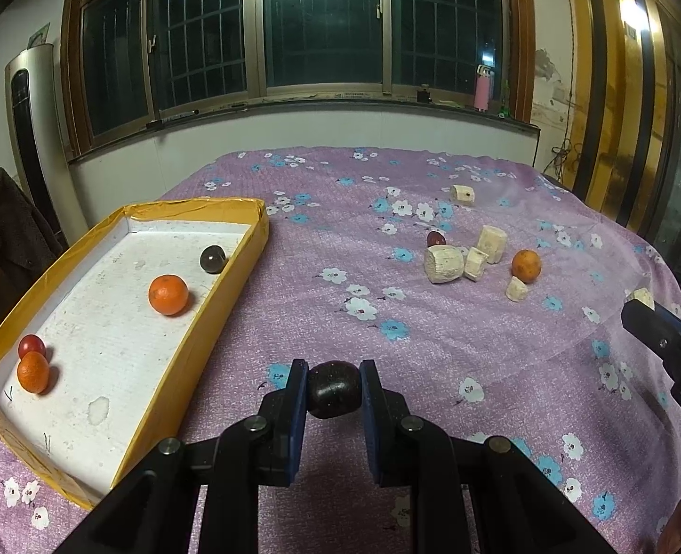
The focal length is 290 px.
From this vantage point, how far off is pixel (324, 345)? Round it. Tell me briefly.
Estimated at 8 in.

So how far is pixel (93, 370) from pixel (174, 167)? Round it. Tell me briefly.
Around 57 in.

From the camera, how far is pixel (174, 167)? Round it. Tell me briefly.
It's roughly 49 in from the lens.

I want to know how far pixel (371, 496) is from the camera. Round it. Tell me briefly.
About 4 in.

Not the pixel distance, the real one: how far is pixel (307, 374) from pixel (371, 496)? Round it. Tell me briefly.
roughly 3 in

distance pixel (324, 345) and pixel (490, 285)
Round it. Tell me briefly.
Looks like 6 in.

